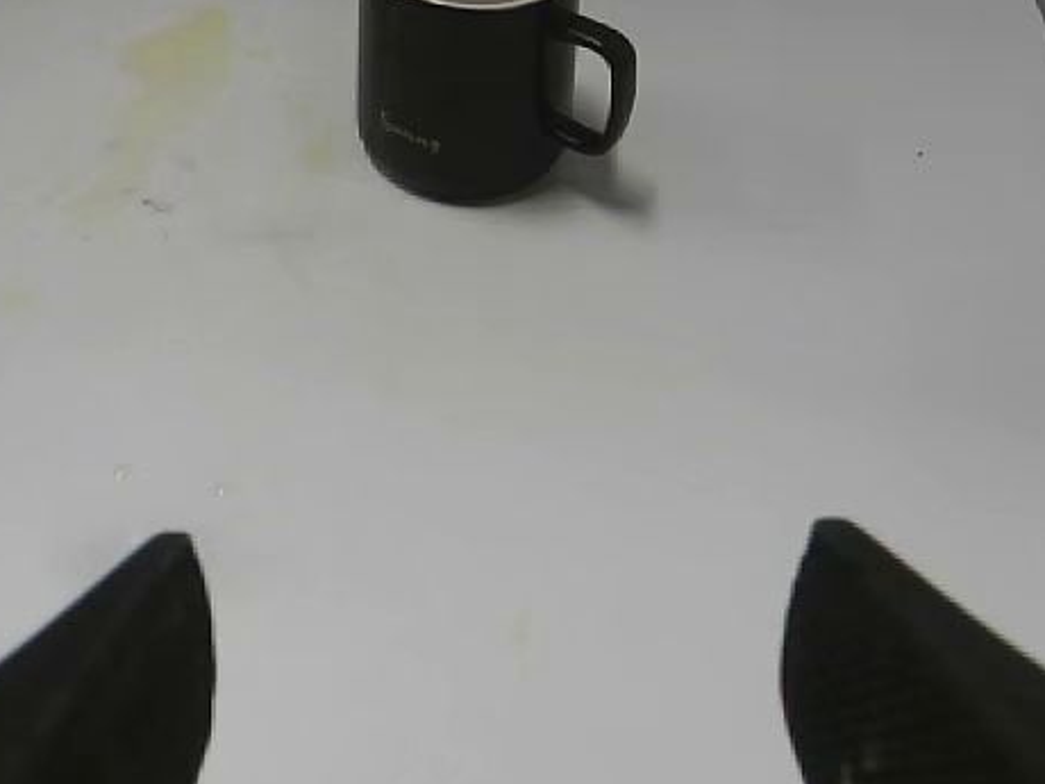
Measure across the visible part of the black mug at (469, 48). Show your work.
True size ~ 10.2 cm
Opposite edges: (360, 48), (632, 48)
Size in the image = 632 - 360 = 272 px
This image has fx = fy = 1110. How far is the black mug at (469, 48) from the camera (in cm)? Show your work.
Depth = focal length * true size / size in the image = 1110 * 10.2 / 272 = 41.6 cm
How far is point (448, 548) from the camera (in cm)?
35.5
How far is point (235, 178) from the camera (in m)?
0.451
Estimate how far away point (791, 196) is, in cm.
46.8
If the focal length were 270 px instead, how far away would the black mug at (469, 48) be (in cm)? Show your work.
Depth = focal length * true size / size in the image = 270 * 10.2 / 272 = 10.1 cm
